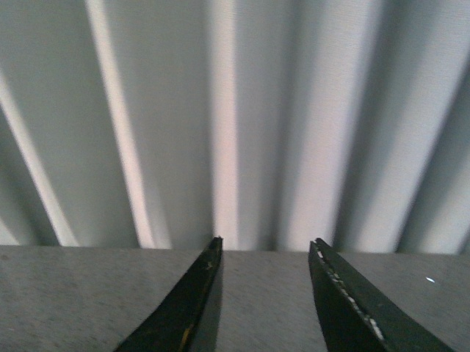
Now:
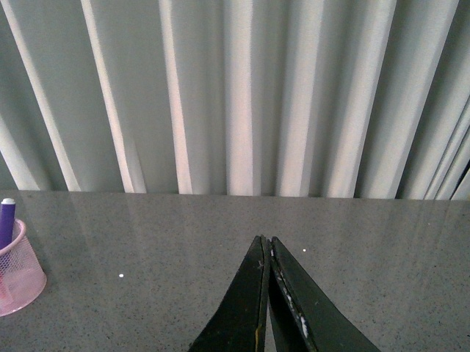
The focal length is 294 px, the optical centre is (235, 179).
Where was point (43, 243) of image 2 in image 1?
out of view
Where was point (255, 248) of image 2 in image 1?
on the gripper
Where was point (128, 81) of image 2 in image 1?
[154, 98]
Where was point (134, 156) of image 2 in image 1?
[157, 203]
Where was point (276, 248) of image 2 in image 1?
on the gripper
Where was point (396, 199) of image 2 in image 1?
out of view
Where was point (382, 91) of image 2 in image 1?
out of view
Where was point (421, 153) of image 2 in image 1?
out of view
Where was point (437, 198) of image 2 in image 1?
out of view
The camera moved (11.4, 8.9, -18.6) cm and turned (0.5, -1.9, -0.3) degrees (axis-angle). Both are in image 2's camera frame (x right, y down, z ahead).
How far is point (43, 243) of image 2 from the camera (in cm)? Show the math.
In image 1: out of view, so can't triangulate
Estimated depth ≈ 51.8 cm
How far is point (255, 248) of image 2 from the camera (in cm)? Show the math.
In image 1: it moves with the camera, so can't triangulate
Estimated depth ≈ 8.9 cm
